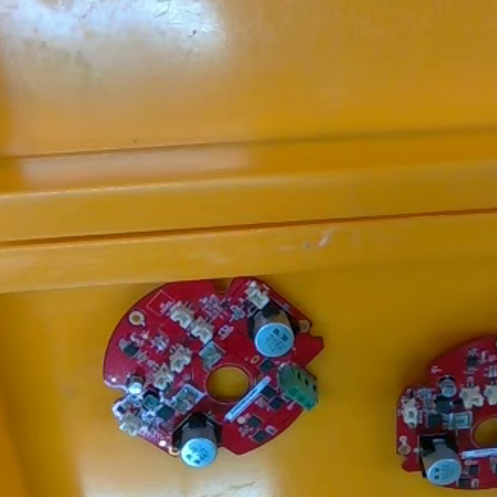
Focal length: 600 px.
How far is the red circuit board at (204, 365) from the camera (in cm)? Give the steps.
Actual size ~ 8.6 cm
Edge pixels: (104, 365), (304, 365)
Apparent size = 304 - 104 = 200 px
Distance = focal length * actual size / apparent size = 600 * 8.6 / 200 = 25.8 cm
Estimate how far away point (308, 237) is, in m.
0.187
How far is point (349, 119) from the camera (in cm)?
23.7
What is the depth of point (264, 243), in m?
0.187
